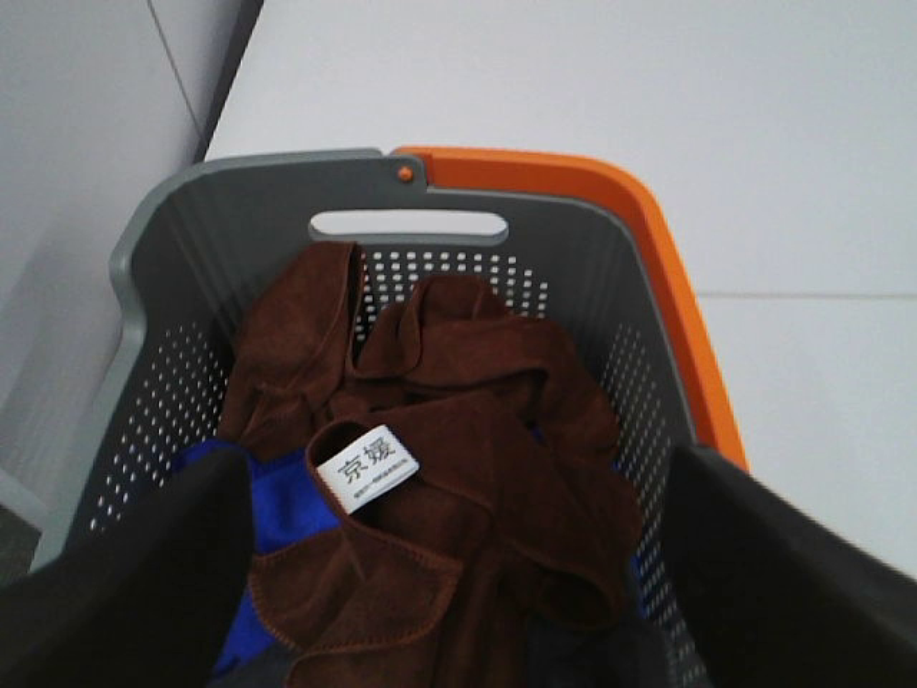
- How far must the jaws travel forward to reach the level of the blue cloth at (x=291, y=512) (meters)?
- 0.193 m
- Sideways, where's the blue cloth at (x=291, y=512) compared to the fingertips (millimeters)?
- 79 mm to the left
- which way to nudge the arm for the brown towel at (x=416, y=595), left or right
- left
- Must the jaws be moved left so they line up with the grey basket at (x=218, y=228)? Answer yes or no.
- yes
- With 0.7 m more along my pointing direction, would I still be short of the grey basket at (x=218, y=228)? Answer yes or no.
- no
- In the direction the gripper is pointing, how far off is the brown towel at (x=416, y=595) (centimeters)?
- 11.2 cm
